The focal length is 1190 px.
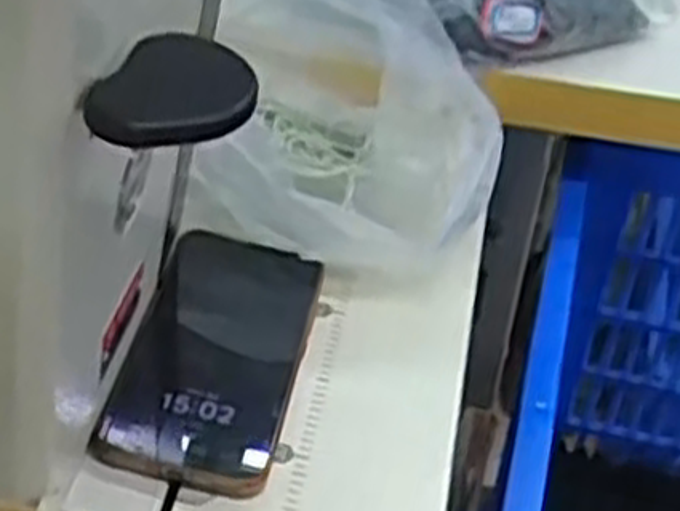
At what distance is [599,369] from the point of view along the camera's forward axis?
95.1 cm

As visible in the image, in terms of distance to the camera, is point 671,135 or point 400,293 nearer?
point 400,293

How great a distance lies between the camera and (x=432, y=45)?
0.641 meters

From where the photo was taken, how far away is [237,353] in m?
0.639

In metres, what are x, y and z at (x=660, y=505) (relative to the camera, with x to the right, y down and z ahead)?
(0.257, 0.200, 0.953)

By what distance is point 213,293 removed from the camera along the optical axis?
63.3 cm

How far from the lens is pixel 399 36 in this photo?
2.110 feet

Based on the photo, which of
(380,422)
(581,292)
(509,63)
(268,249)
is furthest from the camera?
(581,292)

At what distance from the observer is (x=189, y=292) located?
0.638 meters

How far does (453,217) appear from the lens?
604mm

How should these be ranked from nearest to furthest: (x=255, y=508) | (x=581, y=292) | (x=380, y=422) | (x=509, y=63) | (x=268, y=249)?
(x=255, y=508)
(x=380, y=422)
(x=268, y=249)
(x=509, y=63)
(x=581, y=292)

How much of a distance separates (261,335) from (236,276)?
0.034 metres

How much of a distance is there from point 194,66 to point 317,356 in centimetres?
22.3

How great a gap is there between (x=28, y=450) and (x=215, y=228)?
21.0 centimetres

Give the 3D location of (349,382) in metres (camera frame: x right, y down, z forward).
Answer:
(0.005, 0.060, 0.564)

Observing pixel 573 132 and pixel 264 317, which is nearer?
pixel 264 317

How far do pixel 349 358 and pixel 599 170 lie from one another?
292 millimetres

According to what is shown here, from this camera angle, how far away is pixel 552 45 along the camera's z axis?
0.724m

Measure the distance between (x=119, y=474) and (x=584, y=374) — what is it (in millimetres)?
543

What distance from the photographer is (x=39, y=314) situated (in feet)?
1.313

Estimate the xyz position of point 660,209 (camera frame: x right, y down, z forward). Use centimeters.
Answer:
(23.0, -3.3, 85.7)

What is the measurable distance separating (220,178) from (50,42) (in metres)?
0.265

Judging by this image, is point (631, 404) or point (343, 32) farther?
point (631, 404)
